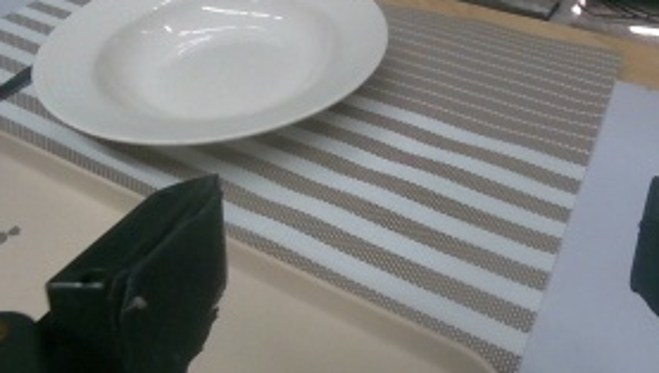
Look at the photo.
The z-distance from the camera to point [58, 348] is 6.6 centimetres.
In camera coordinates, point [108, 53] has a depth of 34.6 centimetres.
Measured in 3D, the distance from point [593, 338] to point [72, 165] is 26.5 centimetres.
